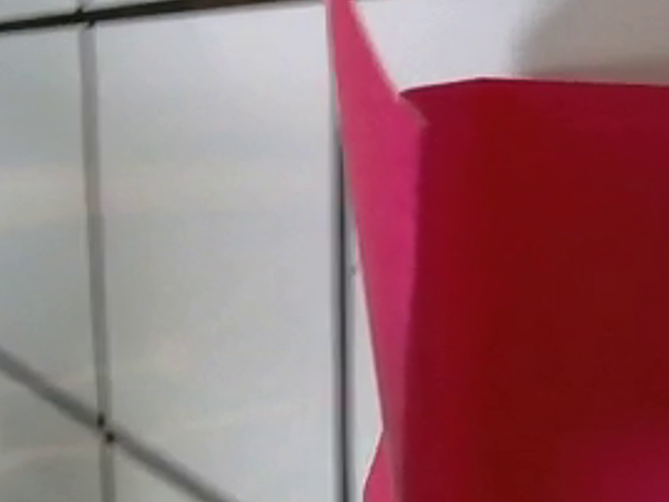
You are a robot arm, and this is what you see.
camera range to the spot at (98, 277)	24.1 centimeters
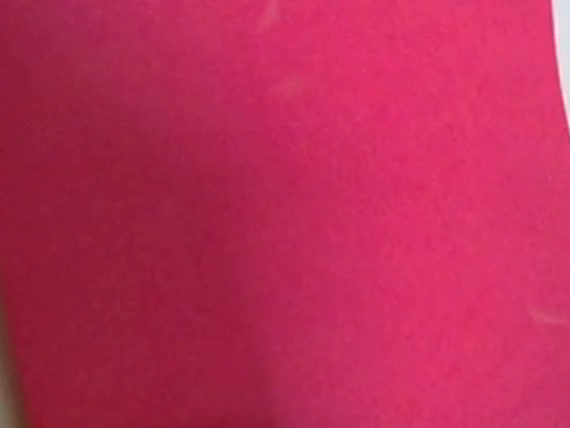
camera range to the spot at (254, 147)	9.0 centimeters
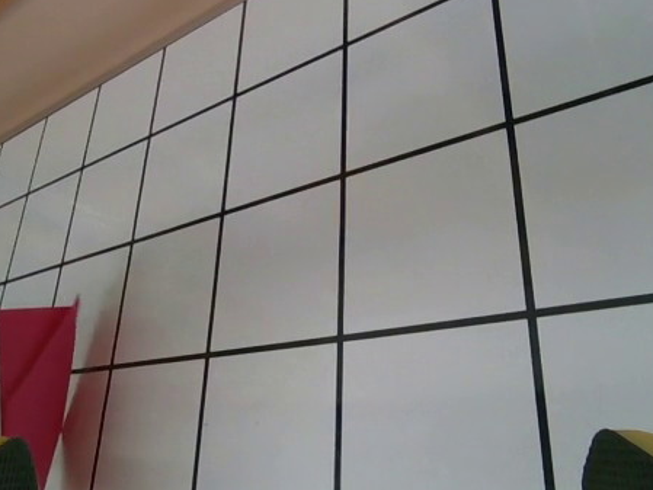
camera range to the spot at (111, 297)	44.3 centimeters
